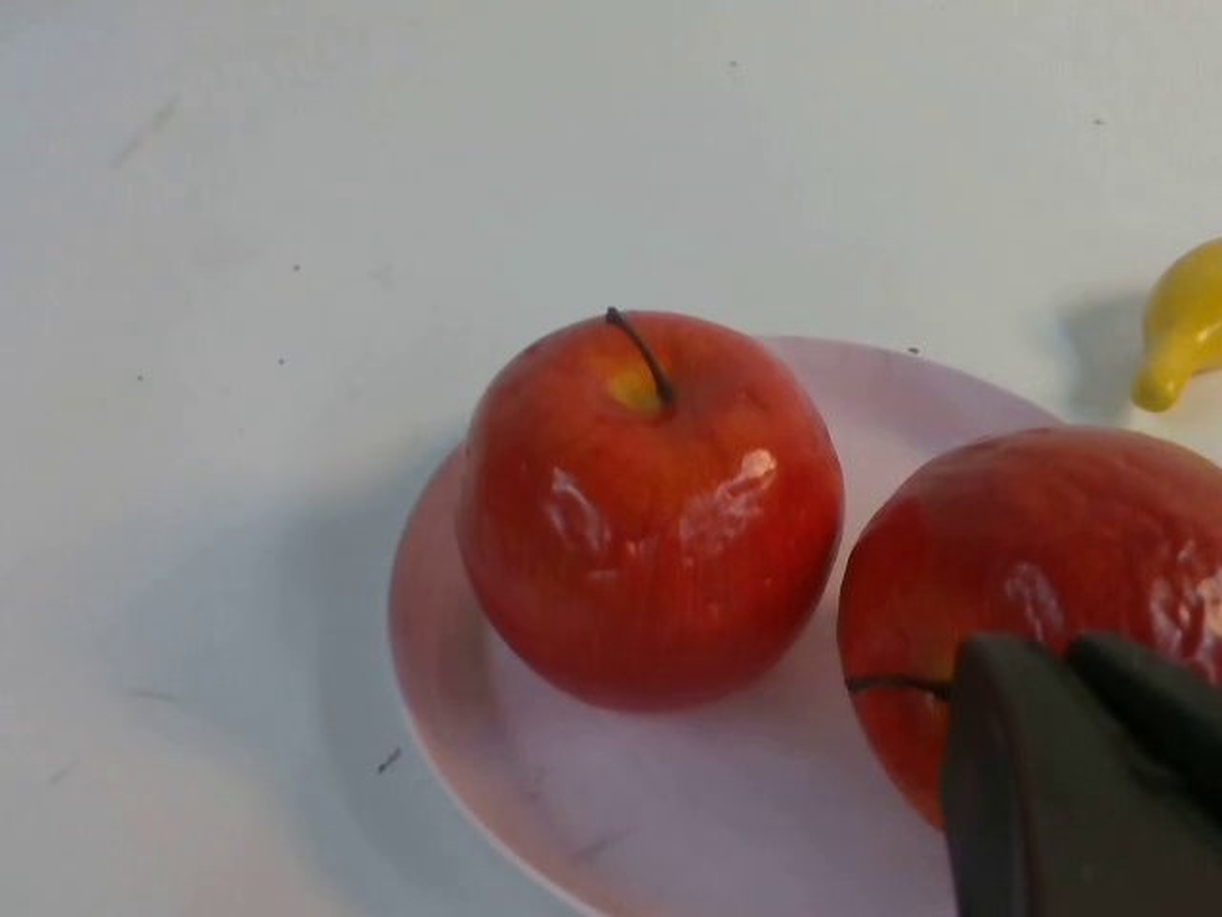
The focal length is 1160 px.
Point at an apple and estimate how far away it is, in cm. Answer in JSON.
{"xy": [652, 501], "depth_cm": 20.6}
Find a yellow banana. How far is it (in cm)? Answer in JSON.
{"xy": [1180, 325], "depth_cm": 32.9}
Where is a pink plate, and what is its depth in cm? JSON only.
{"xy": [753, 803], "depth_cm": 23.4}
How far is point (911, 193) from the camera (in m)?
0.421
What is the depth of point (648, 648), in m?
0.215
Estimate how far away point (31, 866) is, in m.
0.222
